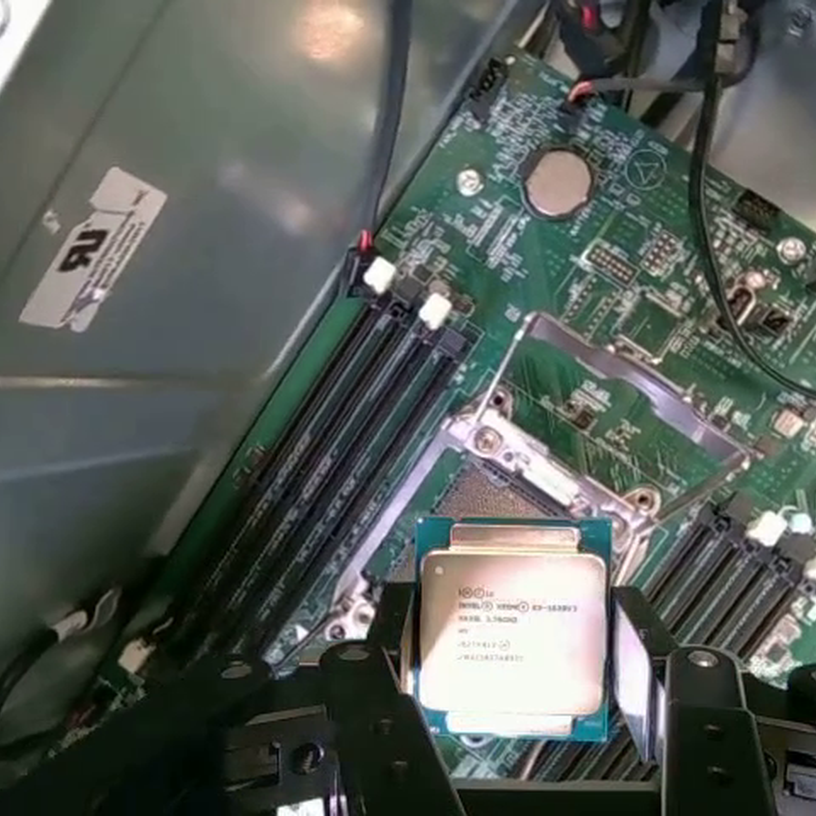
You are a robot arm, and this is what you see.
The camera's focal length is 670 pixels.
The true width of the small square silver-topped cpu is 3.9 centimetres.
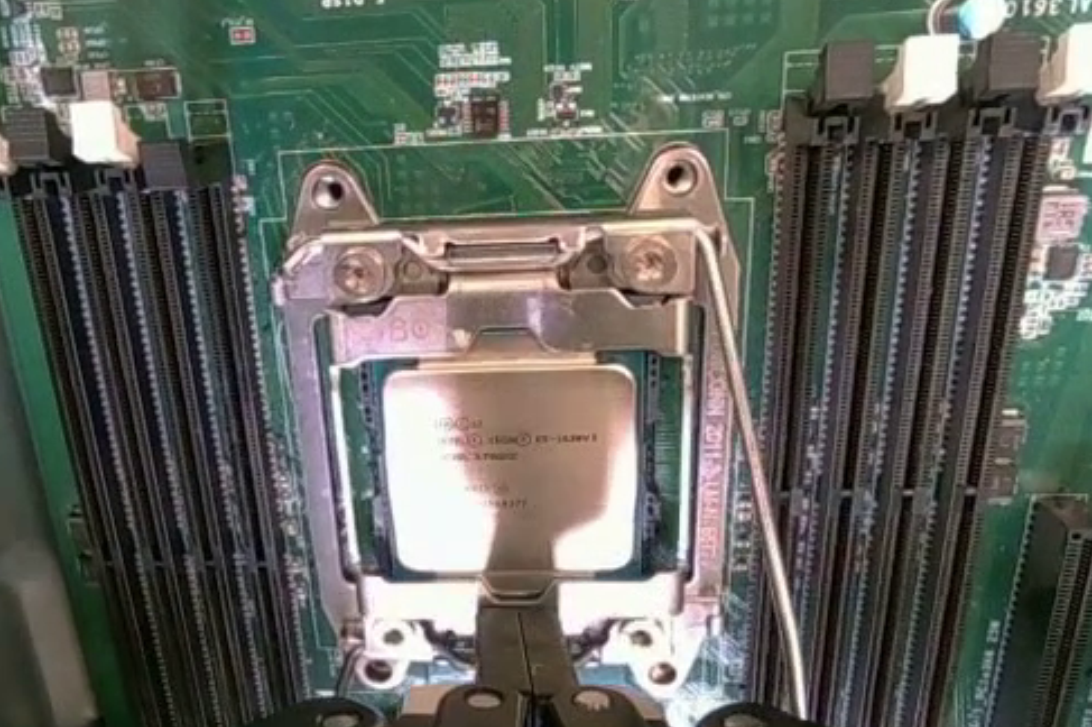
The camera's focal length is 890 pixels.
The true width of the processor socket at (514, 463) is 4.4 centimetres.
